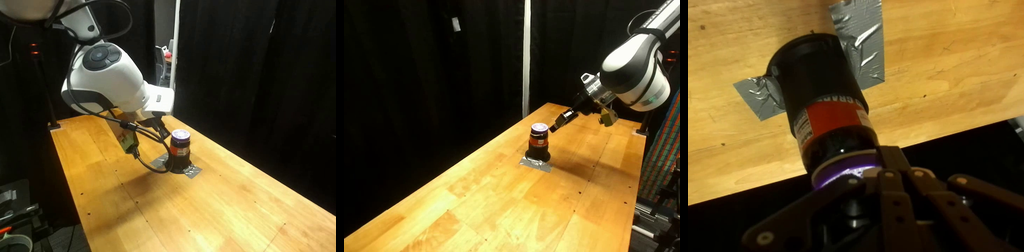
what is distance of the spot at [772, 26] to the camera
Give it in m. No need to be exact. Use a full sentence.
The spot at [772, 26] lies at roughly 0.23 m from the camera.
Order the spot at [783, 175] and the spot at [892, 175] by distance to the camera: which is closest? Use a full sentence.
Of the spot at [892, 175] and the spot at [783, 175], the one nearer the lens is the spot at [892, 175].
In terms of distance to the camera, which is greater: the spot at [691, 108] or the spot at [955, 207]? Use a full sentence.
Between the spot at [691, 108] and the spot at [955, 207], the one lying at greater depth is the spot at [691, 108].
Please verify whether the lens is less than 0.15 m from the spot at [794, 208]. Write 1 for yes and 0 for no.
1
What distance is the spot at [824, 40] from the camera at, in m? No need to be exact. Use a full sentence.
The distance from the camera to the spot at [824, 40] is 0.25 m.
